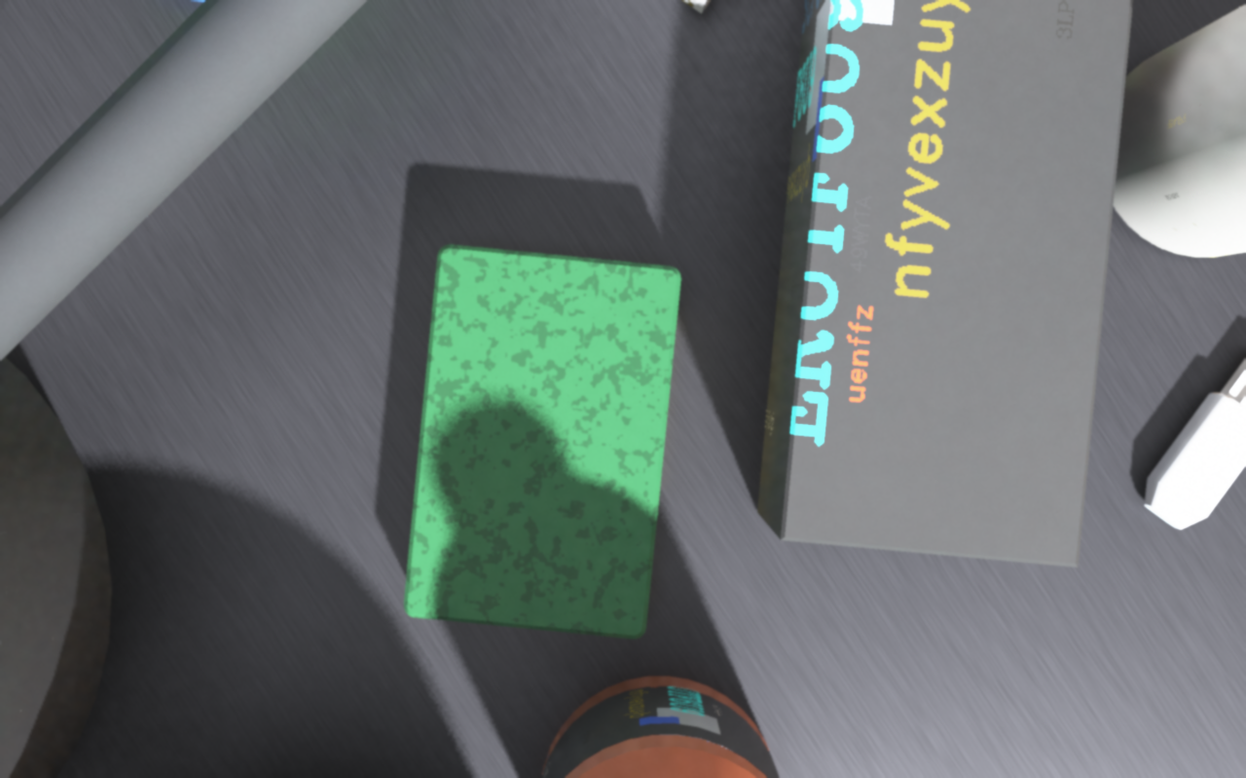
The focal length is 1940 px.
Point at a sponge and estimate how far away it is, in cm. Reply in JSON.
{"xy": [541, 442], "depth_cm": 45.9}
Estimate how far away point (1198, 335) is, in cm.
48.5
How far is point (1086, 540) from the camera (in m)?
0.486
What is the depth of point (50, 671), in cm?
43.0
